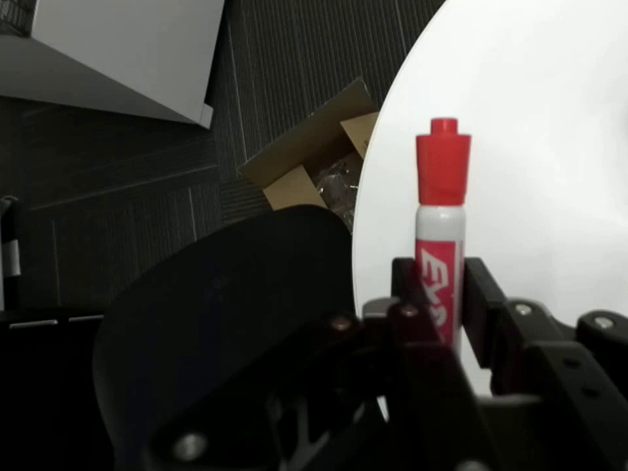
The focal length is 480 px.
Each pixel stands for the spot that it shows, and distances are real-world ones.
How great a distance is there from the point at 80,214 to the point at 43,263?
0.565 ft

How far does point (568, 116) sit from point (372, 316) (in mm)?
283

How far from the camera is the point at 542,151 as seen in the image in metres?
0.338

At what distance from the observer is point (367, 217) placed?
0.375 metres

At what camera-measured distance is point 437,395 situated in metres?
0.087

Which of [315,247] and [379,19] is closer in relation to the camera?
[315,247]

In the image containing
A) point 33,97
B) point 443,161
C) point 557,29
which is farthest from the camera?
point 33,97

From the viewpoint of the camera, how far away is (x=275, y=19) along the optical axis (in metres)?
1.221

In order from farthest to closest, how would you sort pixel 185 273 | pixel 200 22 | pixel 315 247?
pixel 200 22, pixel 185 273, pixel 315 247

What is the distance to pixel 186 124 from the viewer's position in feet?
4.123

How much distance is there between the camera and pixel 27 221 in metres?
1.381

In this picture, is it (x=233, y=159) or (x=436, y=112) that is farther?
(x=233, y=159)

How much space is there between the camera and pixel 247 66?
1.230 meters

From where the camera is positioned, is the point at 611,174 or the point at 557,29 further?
the point at 557,29

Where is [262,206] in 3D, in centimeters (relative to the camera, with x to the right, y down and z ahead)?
(-12.2, -7.0, 116.4)

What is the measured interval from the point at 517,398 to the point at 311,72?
1.163 meters

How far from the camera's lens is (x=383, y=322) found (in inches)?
5.08

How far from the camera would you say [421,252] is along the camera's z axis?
15.5cm

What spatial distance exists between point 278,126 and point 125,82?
1.172 ft

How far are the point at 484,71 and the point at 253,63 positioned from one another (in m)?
0.962

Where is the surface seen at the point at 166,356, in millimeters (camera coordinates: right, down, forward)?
(-209, 173, 702)

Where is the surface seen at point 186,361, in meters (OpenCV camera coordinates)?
(-0.179, 0.177, 0.691)

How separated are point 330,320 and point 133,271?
1.232 meters
